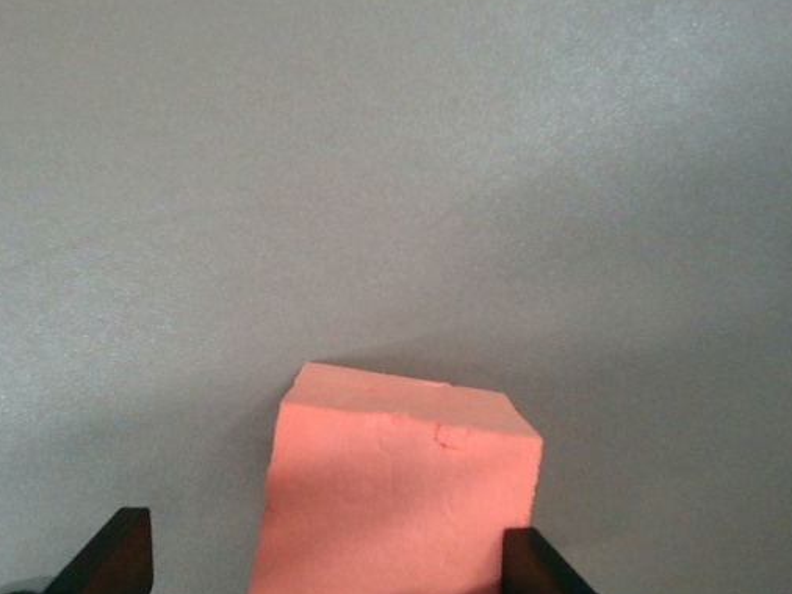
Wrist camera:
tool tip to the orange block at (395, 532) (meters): 0.037
